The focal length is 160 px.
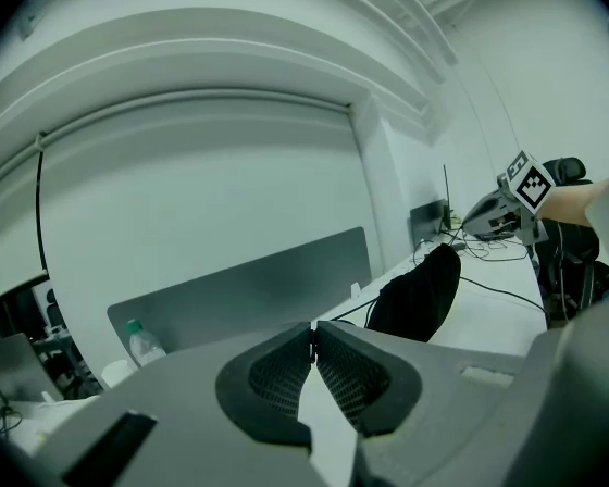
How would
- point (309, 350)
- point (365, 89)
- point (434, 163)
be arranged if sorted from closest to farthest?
point (309, 350), point (365, 89), point (434, 163)

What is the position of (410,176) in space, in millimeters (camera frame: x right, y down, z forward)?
(721, -459, 948)

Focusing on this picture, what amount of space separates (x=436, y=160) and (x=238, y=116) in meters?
1.822

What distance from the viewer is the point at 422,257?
28.89 inches

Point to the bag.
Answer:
(415, 294)

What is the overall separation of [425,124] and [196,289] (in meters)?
2.206

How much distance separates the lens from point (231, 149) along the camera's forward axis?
60.3 centimetres

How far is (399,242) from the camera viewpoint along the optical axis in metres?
0.927

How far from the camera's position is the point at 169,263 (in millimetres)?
512

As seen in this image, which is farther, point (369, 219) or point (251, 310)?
point (369, 219)

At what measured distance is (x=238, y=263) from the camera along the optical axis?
632 mm

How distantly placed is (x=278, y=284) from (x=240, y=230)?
311 mm

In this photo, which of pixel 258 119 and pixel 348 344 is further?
pixel 258 119

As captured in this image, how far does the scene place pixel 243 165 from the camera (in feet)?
2.069

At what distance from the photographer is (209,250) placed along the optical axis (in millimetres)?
581

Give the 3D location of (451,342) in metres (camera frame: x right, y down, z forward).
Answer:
(0.323, 0.227, 0.254)

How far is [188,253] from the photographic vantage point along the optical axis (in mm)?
546

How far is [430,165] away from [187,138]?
1.773 metres
